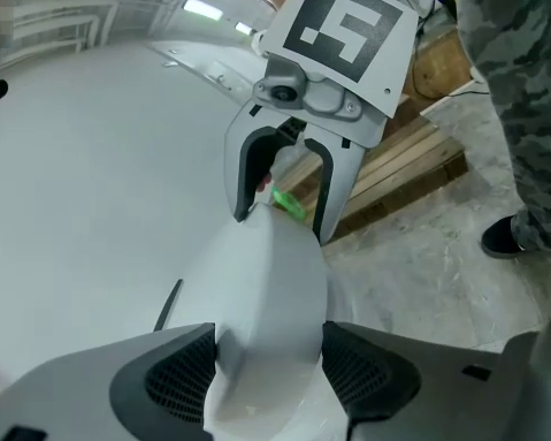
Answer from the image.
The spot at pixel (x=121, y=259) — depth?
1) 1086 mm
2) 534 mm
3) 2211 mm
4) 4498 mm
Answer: 2)
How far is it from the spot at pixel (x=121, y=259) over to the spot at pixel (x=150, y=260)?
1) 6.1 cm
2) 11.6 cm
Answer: 2)
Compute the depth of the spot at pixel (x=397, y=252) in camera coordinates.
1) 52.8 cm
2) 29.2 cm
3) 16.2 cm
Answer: 1)
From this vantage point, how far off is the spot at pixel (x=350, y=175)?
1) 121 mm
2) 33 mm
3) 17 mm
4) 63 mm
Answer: 1)
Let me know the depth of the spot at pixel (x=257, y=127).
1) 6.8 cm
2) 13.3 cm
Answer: 2)
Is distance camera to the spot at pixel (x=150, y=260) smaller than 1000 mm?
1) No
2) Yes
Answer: 2)
